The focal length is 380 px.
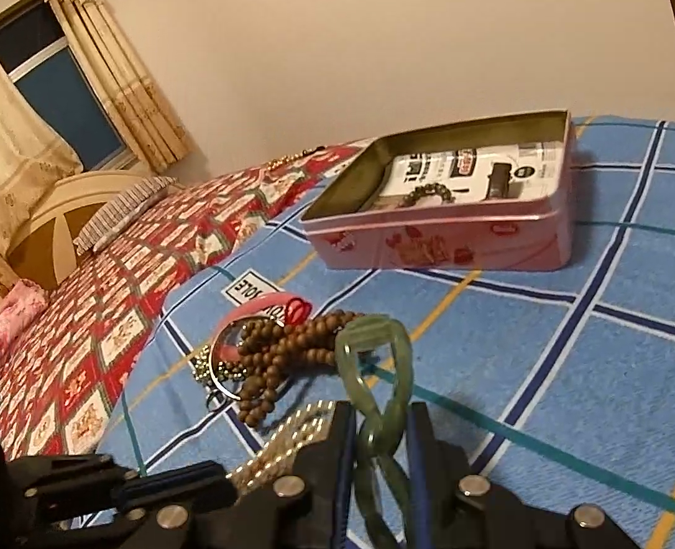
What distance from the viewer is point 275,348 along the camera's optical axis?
0.717 feet

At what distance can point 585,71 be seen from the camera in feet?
3.00

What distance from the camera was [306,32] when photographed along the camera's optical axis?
152.8cm

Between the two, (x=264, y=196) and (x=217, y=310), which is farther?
(x=264, y=196)

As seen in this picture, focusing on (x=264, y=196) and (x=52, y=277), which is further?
(x=52, y=277)

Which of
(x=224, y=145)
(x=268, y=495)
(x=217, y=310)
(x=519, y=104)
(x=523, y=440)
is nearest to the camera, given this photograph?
(x=268, y=495)

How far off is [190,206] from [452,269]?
936mm

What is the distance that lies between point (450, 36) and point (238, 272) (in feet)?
4.19

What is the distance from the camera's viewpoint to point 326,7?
4.496 ft

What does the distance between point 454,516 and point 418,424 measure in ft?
0.12

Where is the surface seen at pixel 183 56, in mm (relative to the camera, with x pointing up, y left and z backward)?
(1486, 1064, -2122)

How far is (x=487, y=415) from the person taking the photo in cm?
14.5

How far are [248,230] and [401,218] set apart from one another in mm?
297

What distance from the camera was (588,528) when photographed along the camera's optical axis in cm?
5.1

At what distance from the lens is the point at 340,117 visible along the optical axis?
5.854ft

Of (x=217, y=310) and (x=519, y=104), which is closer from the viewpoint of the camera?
(x=217, y=310)

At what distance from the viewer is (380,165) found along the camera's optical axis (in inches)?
15.14

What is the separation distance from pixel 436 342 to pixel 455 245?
66mm

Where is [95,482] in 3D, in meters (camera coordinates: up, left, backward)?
(-0.095, 0.122, -0.137)

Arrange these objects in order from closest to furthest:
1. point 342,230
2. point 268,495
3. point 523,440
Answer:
point 268,495
point 523,440
point 342,230

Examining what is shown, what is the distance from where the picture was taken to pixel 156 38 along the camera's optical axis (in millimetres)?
1891

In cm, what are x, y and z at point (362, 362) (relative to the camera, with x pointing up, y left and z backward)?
(-4.9, -1.4, -21.1)

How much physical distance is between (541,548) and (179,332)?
0.33 meters
